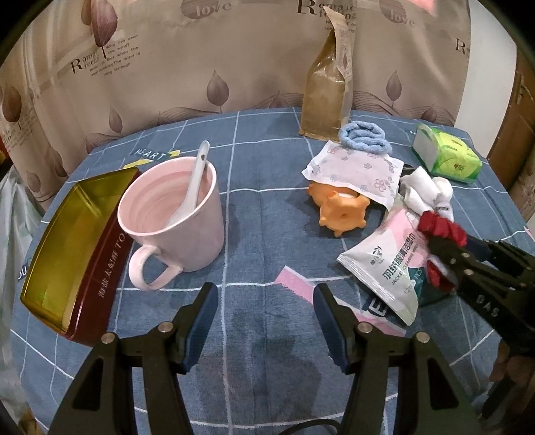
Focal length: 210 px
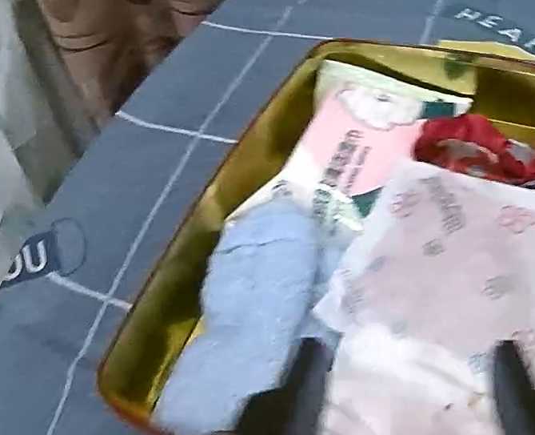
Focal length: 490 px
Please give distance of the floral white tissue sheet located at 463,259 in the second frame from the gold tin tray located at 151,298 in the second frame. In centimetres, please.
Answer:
About 12.7 centimetres
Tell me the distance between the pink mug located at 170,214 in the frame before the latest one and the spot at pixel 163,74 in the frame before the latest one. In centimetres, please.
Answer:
About 37.2 centimetres
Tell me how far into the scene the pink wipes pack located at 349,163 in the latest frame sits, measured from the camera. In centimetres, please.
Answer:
About 22.8 centimetres
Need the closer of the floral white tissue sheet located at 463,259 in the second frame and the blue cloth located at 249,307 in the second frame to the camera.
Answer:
The floral white tissue sheet
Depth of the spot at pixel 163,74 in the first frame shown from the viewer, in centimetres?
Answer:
About 34.2 centimetres
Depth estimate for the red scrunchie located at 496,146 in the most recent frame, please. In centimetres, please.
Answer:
About 19.6 centimetres
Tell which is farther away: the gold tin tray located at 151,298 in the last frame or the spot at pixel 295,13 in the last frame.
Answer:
The spot at pixel 295,13 in the last frame
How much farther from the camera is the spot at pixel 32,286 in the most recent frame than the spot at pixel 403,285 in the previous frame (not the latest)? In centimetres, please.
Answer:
13.7 centimetres
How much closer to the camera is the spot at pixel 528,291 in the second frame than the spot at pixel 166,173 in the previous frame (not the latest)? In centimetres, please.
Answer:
3.5 centimetres
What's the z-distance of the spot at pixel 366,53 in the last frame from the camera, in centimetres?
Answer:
About 27.9 centimetres
